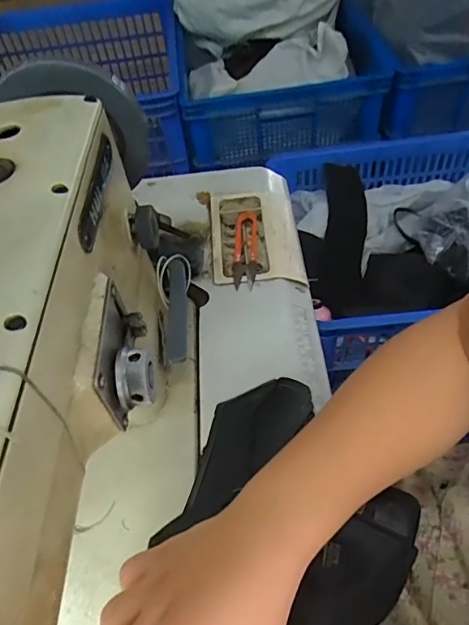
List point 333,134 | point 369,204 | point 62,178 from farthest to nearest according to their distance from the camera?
point 333,134
point 369,204
point 62,178

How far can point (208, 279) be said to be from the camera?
52.1 cm

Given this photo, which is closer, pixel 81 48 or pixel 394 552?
pixel 394 552

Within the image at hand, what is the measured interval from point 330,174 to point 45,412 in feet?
2.567

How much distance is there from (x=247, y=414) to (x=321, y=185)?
2.026ft

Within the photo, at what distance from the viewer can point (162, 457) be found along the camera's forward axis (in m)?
0.402

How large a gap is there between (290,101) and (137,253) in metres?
1.089

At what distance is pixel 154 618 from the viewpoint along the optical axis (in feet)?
0.872

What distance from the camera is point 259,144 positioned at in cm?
132.5

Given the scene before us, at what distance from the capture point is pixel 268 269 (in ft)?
1.749

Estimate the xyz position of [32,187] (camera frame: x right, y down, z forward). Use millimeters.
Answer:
(-112, -70, 267)

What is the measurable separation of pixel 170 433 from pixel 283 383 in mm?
108

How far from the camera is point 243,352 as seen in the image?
0.458 meters

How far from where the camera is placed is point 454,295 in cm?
82.8

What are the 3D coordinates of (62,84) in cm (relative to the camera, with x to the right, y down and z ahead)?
(-13.4, -17.8, 37.5)

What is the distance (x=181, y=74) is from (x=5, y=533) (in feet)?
4.448

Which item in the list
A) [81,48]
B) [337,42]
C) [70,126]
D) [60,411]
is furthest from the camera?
[81,48]

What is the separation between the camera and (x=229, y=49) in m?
1.450

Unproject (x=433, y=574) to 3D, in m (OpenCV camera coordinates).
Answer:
(0.197, 0.259, 0.474)

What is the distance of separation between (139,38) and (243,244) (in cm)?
146.7

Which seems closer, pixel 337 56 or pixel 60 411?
pixel 60 411

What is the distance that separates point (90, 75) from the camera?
1.226ft
